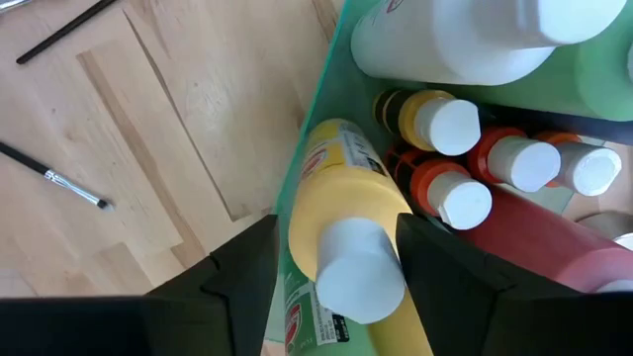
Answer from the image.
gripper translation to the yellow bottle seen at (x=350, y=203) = Right by 2 millimeters, up by 5 millimeters and forward by 10 millimeters.
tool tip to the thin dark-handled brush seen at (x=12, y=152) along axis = 122 millimeters.
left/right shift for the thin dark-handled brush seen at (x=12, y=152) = Left by 228 millimeters.
